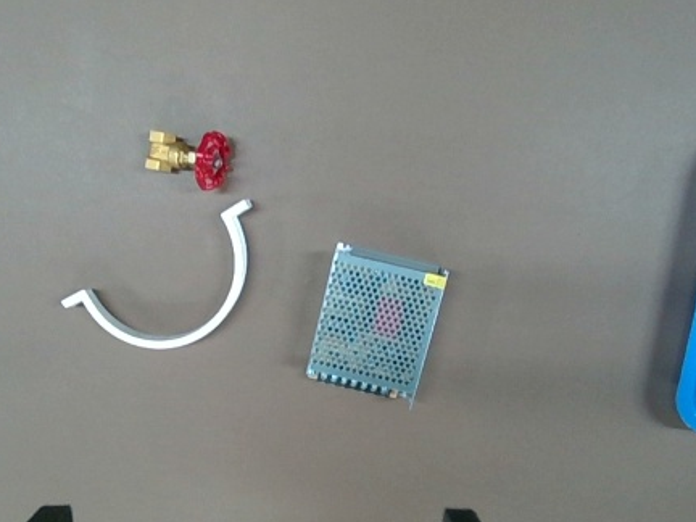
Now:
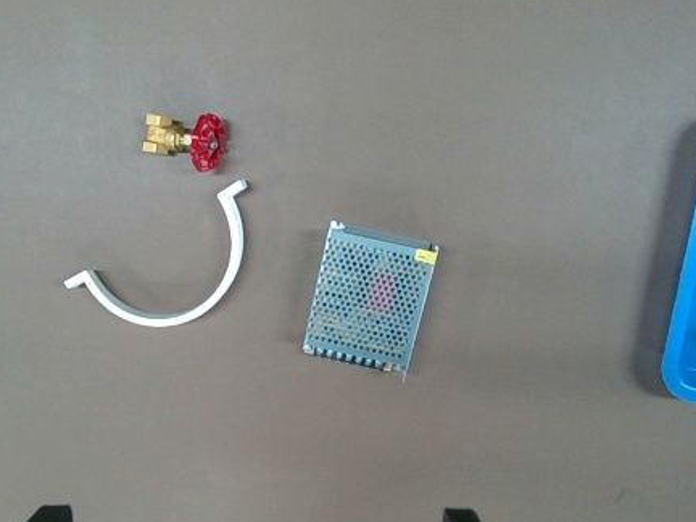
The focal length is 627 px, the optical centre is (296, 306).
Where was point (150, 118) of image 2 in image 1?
[154, 134]
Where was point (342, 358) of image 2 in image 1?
[347, 384]
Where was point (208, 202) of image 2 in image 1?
[212, 221]
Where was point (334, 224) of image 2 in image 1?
[340, 246]
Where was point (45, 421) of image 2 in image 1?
[39, 444]
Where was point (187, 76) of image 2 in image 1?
[192, 92]
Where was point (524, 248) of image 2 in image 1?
[535, 274]
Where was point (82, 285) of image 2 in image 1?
[80, 305]
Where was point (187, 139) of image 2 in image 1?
[191, 157]
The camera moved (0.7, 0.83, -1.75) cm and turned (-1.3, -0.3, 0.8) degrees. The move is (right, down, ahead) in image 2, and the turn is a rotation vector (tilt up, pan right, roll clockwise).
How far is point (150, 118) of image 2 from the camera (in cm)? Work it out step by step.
Same point in image 1: (154, 134)
Lens distortion: small
Corrected for the turn = (154, 134) rotated by (1.3, 0.3, -0.8) degrees = (154, 121)
Parallax in x = 154 - 150 = 4 px, too small to triangulate
Depth by eye ≈ 56.5 cm
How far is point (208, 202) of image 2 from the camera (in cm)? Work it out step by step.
Same point in image 1: (212, 221)
Lens distortion: small
Corrected for the turn = (212, 221) rotated by (1.3, 0.3, -0.8) degrees = (214, 208)
Parallax in x = 214 - 208 = 6 px, too small to triangulate
Depth by eye ≈ 59.7 cm
